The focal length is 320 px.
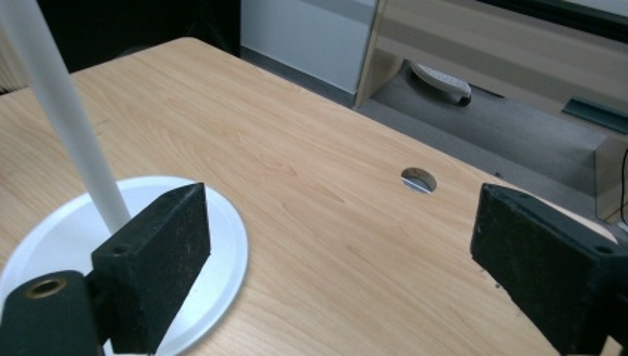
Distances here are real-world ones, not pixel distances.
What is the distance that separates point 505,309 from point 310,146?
303 millimetres

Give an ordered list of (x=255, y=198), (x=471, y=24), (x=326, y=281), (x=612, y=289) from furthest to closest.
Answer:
(x=471, y=24) > (x=255, y=198) > (x=326, y=281) > (x=612, y=289)

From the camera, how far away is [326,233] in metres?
0.361

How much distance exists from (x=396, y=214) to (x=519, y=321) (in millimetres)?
161

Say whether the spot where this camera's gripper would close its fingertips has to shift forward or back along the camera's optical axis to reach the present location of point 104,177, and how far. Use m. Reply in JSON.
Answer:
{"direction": "forward", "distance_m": 0.112}

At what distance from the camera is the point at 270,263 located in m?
0.327

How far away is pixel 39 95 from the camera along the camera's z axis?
0.171 meters

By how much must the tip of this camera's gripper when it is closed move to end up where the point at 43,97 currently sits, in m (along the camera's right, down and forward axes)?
(-0.153, -0.050, 0.059)

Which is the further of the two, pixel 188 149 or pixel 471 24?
pixel 471 24

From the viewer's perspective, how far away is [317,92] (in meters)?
1.738

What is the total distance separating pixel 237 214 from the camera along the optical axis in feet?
1.153

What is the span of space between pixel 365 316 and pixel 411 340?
4.5 centimetres

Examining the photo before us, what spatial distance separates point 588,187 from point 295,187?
1664 mm

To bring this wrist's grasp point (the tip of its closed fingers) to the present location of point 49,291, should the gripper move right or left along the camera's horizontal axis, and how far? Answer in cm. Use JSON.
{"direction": "left", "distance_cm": 5.5}

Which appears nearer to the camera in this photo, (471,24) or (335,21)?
(471,24)

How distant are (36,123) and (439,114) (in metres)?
1.689

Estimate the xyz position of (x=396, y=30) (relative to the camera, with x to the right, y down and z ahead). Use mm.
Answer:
(352, -626, 1365)

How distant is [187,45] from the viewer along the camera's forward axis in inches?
25.19

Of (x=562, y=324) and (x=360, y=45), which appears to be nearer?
(x=562, y=324)

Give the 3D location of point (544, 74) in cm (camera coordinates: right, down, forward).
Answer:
(83.7, -37.2, 115.8)

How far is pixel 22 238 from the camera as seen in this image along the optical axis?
312 millimetres

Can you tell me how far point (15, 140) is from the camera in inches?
15.85

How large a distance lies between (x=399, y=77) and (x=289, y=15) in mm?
767

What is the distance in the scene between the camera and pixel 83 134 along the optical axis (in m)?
0.196

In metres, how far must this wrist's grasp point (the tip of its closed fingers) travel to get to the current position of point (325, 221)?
0.264

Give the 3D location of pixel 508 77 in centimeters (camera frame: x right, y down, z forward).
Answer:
(74.8, -38.2, 122.5)

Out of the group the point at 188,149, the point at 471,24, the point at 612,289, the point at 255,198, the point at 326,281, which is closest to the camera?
the point at 612,289
